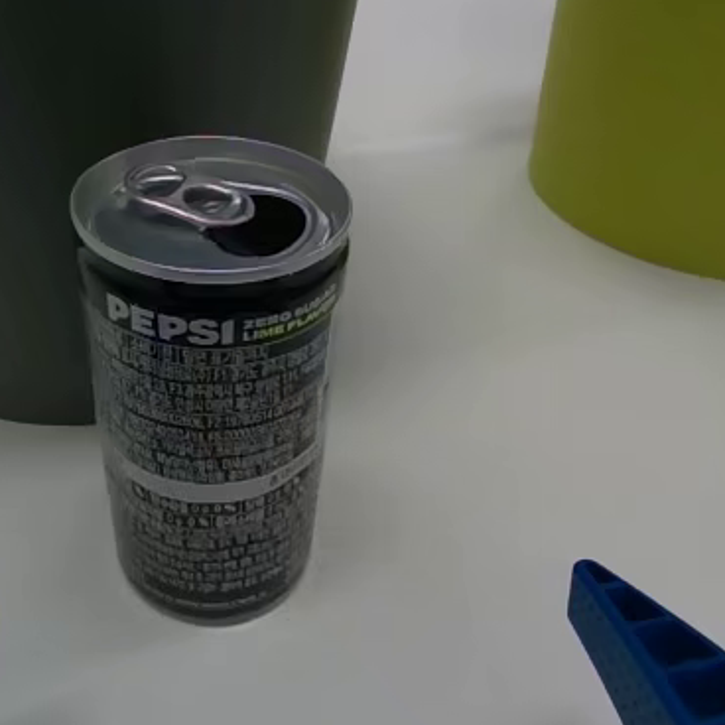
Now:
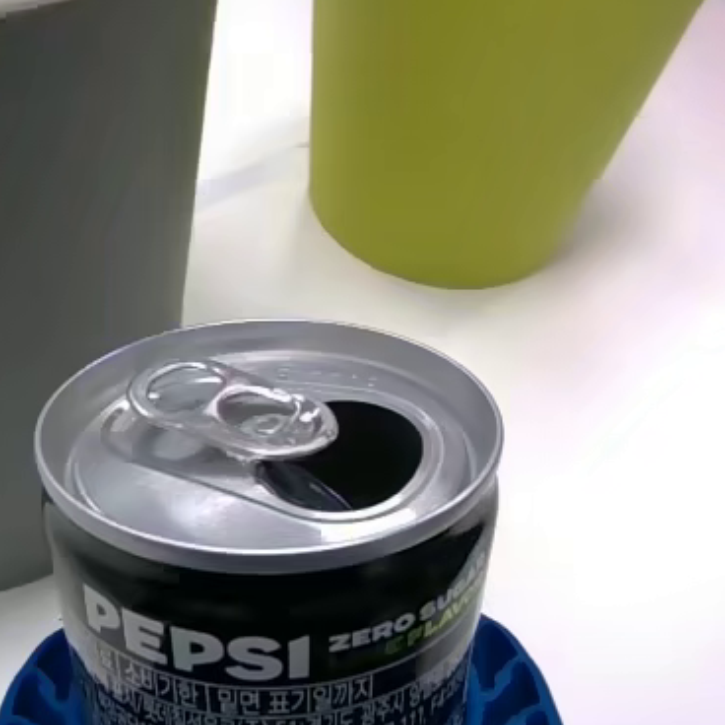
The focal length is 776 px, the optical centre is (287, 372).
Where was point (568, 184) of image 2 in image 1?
out of view
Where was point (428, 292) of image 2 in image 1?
[652, 269]
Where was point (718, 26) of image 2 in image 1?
out of view
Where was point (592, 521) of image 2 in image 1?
out of view
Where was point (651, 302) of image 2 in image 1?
out of view
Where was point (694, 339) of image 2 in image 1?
out of view
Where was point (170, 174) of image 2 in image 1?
out of view
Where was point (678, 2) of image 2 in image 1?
out of view
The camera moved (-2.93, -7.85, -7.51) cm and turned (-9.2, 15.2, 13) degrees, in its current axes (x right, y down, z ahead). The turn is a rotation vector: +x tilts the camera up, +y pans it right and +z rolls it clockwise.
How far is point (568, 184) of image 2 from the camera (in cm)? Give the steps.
Same point in image 1: out of view, so can't triangulate
Depth by eye ≈ 37.9 cm
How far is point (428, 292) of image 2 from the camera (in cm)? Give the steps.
Same point in image 1: (652, 269)
Lens distortion: small
Without the rotation = (652, 269) rotated by (9.2, -15.2, -13) degrees = (390, 97)
Parallax in y = 97 − 292 = -195 px
Pixels from centre = 97 − 372 = -275 px
Depth = (focal length × move down − pixels from centre × move ahead) / parallax = (776 × (-7.85) − (-275) × (-7.51)) / (-195) = (-6091.6 − 2065.25) / (-195) = -8156.85 / (-195) = 41.8 cm
